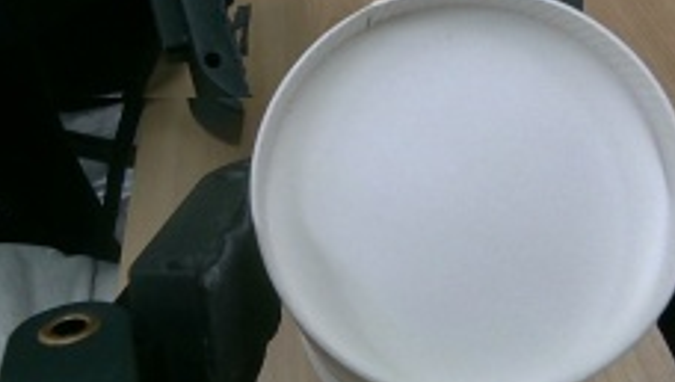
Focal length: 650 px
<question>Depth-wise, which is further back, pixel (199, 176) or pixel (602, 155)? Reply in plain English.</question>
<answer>I'd go with pixel (199, 176).</answer>
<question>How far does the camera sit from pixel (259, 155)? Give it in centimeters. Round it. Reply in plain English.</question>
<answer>Somewhere near 8 cm.</answer>
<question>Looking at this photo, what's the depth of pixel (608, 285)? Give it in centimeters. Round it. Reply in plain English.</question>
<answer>8 cm from the camera.</answer>
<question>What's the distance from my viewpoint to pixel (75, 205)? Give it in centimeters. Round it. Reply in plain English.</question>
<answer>Depth: 49 cm.</answer>
